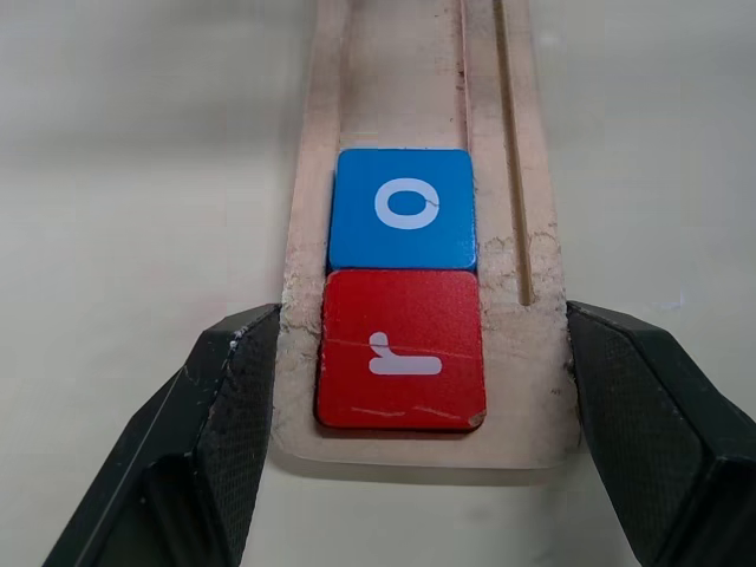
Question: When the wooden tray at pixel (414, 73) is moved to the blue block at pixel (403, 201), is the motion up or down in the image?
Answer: down

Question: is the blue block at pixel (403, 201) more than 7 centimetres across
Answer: No.

